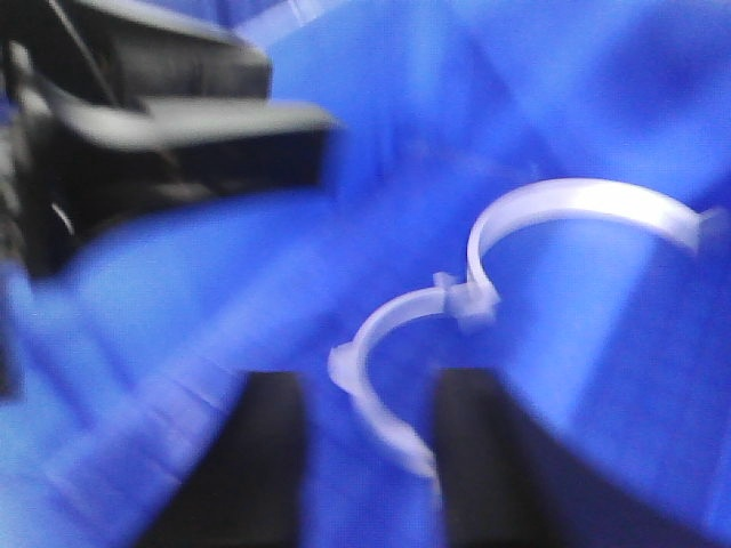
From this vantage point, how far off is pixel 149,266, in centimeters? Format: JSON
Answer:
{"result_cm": 30.5}
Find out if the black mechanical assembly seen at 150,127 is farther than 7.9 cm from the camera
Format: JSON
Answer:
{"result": true}
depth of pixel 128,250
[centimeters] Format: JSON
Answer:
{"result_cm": 29.1}
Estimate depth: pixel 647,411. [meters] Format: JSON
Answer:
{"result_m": 0.317}
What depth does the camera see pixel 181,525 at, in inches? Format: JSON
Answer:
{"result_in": 2.7}
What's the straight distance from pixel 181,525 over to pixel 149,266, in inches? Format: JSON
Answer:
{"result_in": 10.1}
